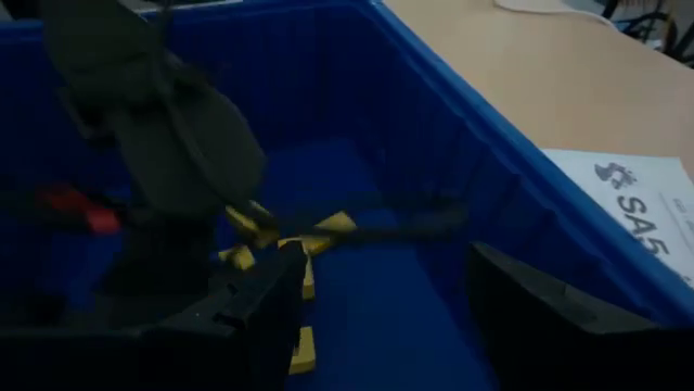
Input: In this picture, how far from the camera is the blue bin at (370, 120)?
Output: 0.436 m.
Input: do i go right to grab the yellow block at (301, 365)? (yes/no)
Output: No.
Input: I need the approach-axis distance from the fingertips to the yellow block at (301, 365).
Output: 0.143 m.
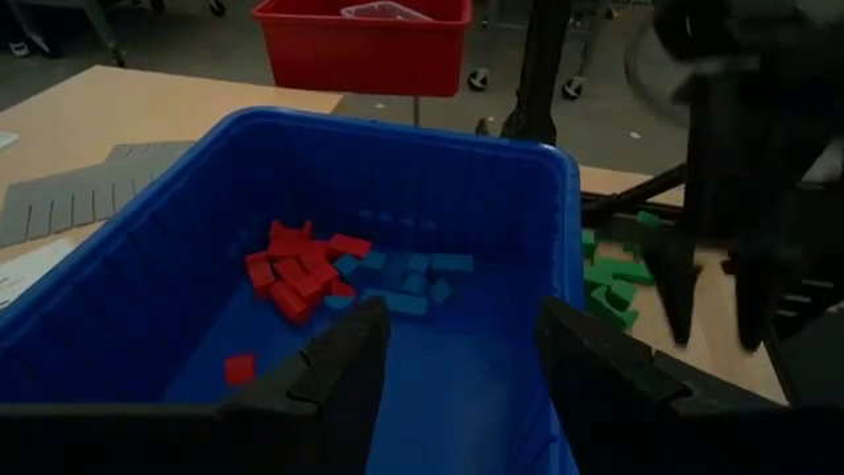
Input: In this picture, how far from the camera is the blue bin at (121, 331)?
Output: 0.411 m.
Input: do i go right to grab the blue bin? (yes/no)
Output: No.
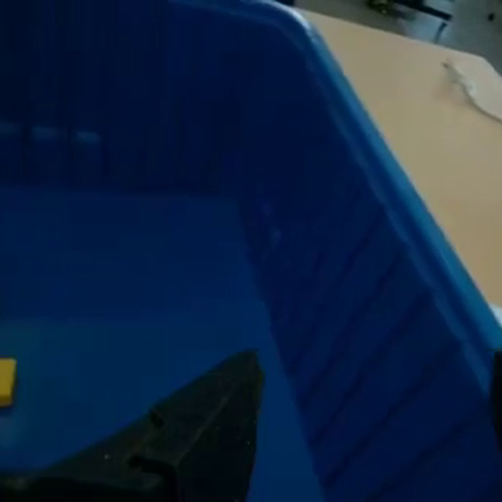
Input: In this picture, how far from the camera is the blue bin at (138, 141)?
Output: 0.438 m.
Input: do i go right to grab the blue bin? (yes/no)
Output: No.
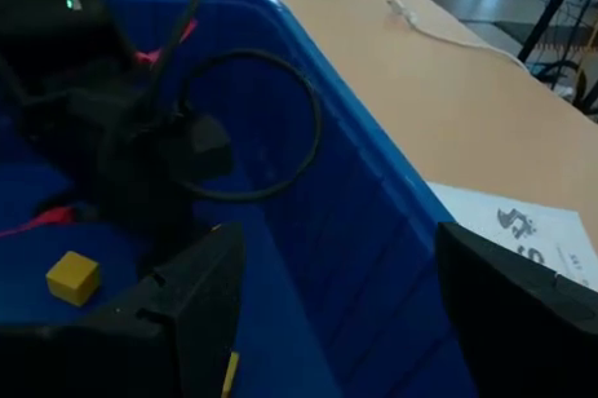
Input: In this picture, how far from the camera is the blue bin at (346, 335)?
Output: 0.333 m.
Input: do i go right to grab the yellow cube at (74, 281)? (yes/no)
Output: No.
